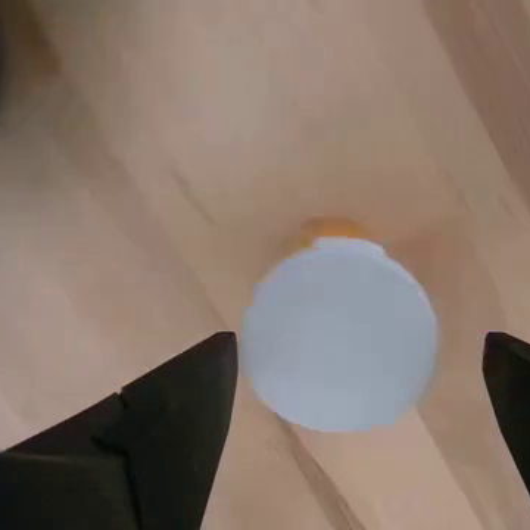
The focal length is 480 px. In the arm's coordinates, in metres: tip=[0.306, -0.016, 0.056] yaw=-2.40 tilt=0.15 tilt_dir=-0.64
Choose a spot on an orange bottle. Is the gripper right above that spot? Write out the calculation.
Orange bottle: at (339, 337)
Spot straight below the gripper: (368, 350)
Error right in the image ≈ -0.007 m
Error up in the image ≈ 0.003 m
Image right, in the arm's axes = (cos(yaw), sin(yaw)) = (cos(-2.40), sin(-2.40)) = (-0.737, -0.675)
Image up, in the arm's axes = (-sin(yaw), cos(yaw)) = (0.675, -0.737)
Move = error right * image right + error up * image up = -0.007 * (-0.737, -0.675) + 0.003 * (0.675, -0.737) = (0.007, 0.003) m
Goal = tip + move = (0.306, -0.016) + (0.007, 0.003) = (0.313, -0.013) m
Distance to move = sqrt(0.007^2 + 0.003^2) = 0.008 m
Lined up (within 0.02 m)? 0.008 < 0.02, so yes
